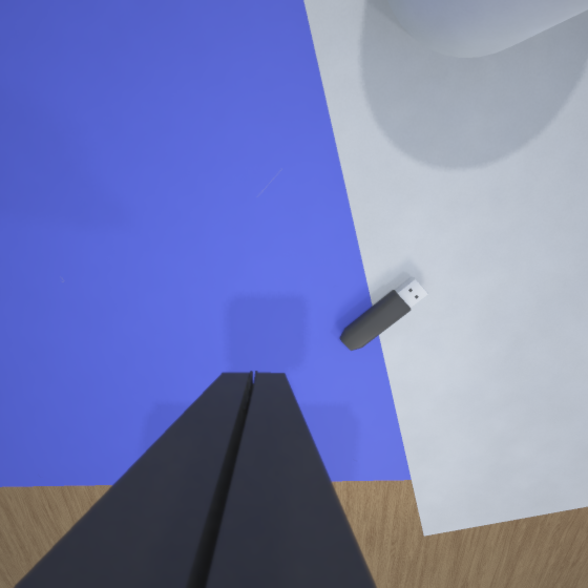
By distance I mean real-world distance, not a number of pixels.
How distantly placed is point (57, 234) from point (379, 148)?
16.7 centimetres

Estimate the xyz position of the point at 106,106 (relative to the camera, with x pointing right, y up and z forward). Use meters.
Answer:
(-0.084, 0.084, 0.153)

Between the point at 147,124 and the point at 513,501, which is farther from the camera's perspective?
the point at 513,501

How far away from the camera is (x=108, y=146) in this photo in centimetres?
15.9

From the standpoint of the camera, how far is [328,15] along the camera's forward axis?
0.457 feet

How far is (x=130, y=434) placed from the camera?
0.227 m

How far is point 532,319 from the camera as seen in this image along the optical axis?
0.193m

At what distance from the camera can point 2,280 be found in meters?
0.185

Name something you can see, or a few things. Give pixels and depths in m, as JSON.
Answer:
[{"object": "USB stick", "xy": [382, 314], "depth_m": 0.182}]

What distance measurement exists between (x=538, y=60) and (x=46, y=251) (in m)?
0.249

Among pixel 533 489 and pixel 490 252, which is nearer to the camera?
pixel 490 252

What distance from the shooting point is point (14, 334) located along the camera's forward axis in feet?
0.649

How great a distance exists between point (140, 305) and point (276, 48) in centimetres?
14.3

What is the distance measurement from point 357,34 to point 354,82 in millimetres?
17

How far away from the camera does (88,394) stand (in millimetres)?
215

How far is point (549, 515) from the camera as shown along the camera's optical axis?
1.353 m

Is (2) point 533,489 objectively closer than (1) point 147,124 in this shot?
No

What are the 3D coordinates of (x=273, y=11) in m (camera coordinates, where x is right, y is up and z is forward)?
(-0.008, 0.116, 0.139)
